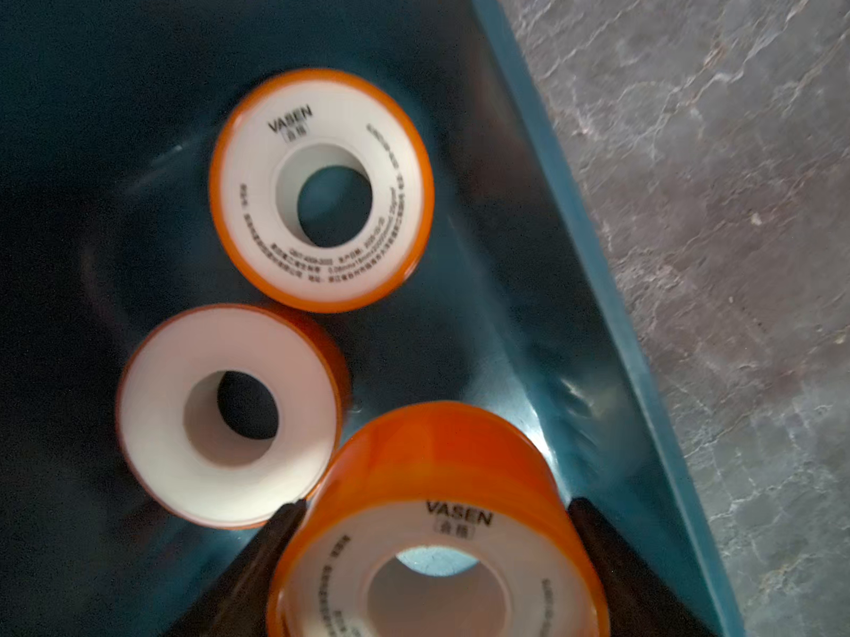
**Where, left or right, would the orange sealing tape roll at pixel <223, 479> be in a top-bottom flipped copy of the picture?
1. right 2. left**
2

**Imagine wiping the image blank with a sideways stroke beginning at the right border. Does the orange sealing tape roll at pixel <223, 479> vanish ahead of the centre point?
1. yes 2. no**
2

